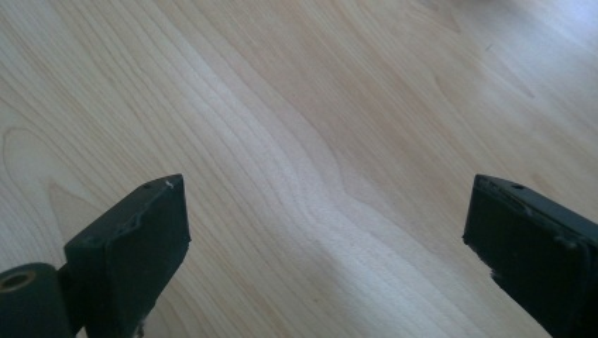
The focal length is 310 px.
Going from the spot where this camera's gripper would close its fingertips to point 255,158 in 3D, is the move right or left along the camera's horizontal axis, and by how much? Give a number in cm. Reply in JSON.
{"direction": "left", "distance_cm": 3.4}

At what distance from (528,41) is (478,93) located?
7.5cm

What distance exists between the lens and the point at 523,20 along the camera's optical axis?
0.816 feet

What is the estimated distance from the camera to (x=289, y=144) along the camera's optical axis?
18.6 cm

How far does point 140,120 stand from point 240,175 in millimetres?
68

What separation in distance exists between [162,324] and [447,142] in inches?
7.67

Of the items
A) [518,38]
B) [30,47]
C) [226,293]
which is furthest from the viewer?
[518,38]

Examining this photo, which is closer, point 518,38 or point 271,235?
point 271,235

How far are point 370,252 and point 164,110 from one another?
5.74 inches

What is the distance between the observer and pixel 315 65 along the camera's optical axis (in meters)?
0.207

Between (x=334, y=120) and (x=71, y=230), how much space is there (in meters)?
0.157

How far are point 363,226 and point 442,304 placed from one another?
0.059m

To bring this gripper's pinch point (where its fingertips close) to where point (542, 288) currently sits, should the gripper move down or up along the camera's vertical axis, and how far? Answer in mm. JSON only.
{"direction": "down", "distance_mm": 20}

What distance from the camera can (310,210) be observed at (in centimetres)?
17.4

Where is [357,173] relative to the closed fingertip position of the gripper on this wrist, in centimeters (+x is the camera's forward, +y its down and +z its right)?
(7.2, -0.3, 2.7)

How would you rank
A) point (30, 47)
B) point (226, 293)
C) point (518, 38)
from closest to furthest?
point (226, 293)
point (30, 47)
point (518, 38)

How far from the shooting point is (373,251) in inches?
6.71

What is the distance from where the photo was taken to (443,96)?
21.2cm

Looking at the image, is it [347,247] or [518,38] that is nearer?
[347,247]

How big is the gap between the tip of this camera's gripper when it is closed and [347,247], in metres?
0.070

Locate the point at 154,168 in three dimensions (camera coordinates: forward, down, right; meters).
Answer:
(0.171, 0.000, -0.081)

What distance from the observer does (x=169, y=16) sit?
8.14 inches

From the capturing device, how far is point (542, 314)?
67 mm

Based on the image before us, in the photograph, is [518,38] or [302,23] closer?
[302,23]

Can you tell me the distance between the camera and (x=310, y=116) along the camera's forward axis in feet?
0.635

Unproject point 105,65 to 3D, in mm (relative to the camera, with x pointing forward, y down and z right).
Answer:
(188, -64, -120)

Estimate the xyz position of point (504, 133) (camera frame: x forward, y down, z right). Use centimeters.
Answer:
(20.8, -2.4, 14.1)
